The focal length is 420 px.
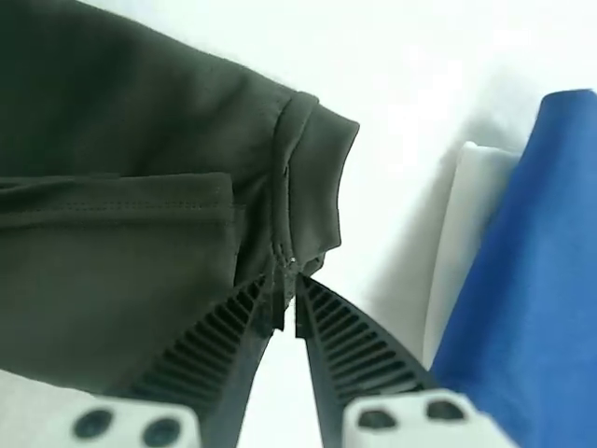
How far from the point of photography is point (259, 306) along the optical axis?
11.5cm

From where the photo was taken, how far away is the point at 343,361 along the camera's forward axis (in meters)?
0.092

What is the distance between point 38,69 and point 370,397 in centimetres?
15.2

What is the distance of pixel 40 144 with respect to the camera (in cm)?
14.5

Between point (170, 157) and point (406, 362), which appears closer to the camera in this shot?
point (406, 362)

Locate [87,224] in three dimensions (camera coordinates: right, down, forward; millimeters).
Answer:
(-74, 0, 142)

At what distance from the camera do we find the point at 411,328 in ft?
0.583

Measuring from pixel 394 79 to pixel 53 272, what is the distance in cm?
14.5

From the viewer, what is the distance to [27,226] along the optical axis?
13.9 centimetres

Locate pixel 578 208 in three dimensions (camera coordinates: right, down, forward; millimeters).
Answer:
(93, -5, 144)

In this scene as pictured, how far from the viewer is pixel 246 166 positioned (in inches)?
5.82

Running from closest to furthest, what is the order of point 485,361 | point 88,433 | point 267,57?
point 88,433
point 485,361
point 267,57

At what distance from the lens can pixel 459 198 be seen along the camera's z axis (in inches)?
6.72

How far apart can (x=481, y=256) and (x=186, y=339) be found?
0.108 m

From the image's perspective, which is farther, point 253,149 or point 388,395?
point 253,149

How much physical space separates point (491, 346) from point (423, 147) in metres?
0.082

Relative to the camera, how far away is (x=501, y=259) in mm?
146

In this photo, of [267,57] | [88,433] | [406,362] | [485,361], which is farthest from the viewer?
[267,57]

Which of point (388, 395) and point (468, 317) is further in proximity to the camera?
point (468, 317)

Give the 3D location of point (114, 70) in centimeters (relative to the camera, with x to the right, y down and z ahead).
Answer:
(-6.7, -5.4, 14.8)

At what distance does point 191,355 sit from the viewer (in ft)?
0.306

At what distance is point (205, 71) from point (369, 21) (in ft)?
0.234
